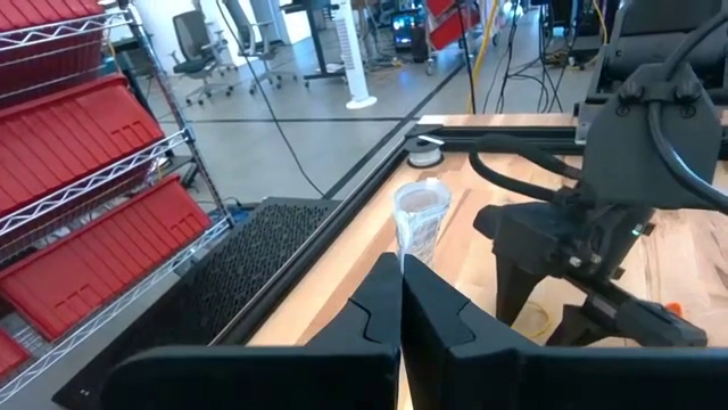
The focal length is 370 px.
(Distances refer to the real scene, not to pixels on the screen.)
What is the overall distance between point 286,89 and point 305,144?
2.16 meters

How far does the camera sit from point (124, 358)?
1.994 feet

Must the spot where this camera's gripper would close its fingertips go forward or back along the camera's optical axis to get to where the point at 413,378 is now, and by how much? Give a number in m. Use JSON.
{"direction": "back", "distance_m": 0.027}

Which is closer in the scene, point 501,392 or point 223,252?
point 501,392

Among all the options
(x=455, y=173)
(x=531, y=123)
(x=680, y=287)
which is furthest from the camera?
(x=531, y=123)

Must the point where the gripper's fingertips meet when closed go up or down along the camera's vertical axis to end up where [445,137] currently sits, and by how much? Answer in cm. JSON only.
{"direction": "up", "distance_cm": 15.5}

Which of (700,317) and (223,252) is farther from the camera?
(223,252)

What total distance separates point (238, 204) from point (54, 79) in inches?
50.01

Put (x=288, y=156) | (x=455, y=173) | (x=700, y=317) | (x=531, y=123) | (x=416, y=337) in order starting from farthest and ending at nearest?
1. (x=288, y=156)
2. (x=531, y=123)
3. (x=455, y=173)
4. (x=700, y=317)
5. (x=416, y=337)

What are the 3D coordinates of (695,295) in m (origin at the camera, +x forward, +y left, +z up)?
(0.337, -0.304, -0.080)

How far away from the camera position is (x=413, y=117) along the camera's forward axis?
119.99 inches

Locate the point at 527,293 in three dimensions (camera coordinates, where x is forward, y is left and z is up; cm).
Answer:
(33.6, -14.6, -7.7)

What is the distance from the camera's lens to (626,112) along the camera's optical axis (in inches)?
7.86

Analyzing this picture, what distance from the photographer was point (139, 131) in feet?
3.45

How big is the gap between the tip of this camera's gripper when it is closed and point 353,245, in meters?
0.40

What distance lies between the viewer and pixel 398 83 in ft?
13.20

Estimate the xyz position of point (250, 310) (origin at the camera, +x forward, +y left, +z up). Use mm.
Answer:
(412, 130, -114)

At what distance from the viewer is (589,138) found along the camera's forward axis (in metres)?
0.21

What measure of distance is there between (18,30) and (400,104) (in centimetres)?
288.5

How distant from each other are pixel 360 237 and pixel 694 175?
0.38 m

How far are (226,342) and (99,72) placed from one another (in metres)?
1.10

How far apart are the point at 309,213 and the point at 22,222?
651 millimetres

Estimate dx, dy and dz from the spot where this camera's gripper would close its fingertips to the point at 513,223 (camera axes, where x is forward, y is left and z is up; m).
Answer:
(0.165, -0.099, 0.008)

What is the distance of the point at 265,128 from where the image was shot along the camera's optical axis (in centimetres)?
359.7

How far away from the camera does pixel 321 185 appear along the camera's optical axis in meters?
2.36

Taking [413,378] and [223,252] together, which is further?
[223,252]

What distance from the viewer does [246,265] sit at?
761 millimetres
